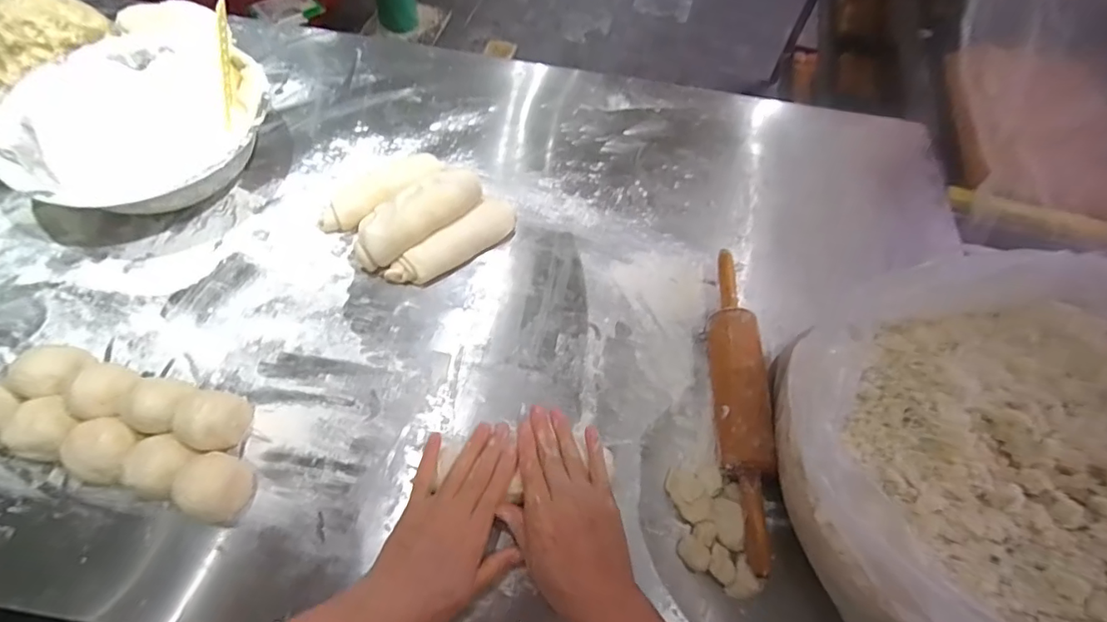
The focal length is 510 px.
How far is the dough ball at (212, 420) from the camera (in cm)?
47.4
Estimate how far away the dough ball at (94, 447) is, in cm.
45.9
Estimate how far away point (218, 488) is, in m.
0.43
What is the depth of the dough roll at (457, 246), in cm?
59.7
